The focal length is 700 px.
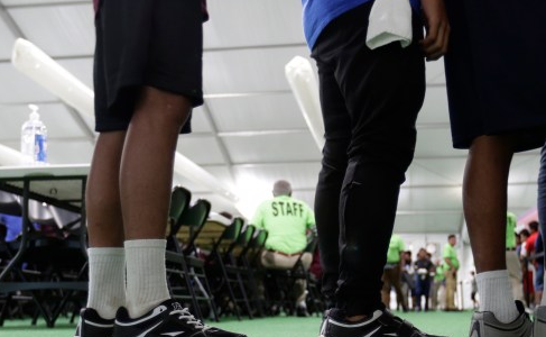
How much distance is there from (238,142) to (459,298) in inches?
347

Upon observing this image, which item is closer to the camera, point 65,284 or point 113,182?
point 113,182

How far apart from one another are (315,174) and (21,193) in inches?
473

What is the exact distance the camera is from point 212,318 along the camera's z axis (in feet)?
14.4

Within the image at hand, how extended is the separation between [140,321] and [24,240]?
2136 mm

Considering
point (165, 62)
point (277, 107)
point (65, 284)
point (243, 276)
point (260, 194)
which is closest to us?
point (165, 62)

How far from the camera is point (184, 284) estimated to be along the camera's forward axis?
17.8 ft

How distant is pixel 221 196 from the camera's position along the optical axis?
14.0 m

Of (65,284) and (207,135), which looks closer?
(65,284)

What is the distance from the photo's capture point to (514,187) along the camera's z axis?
17014mm

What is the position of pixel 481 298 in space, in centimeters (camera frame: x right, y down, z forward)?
(45, 28, 147)

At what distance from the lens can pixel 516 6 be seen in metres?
1.38

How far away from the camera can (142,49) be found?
130 cm

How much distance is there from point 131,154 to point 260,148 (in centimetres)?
1309

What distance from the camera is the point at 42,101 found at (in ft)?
41.4

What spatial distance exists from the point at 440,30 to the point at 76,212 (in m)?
3.87

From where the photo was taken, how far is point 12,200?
4295 millimetres

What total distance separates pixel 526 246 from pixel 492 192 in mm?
6966

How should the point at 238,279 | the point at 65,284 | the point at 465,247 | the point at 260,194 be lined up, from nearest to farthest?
the point at 65,284 → the point at 238,279 → the point at 260,194 → the point at 465,247

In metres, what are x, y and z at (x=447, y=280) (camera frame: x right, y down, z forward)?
(3.25, 2.07, 12.83)

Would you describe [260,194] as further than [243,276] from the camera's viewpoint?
Yes

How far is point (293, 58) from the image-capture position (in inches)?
414

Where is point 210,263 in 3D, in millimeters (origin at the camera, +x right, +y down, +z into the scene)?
(-490, 744, 5486)
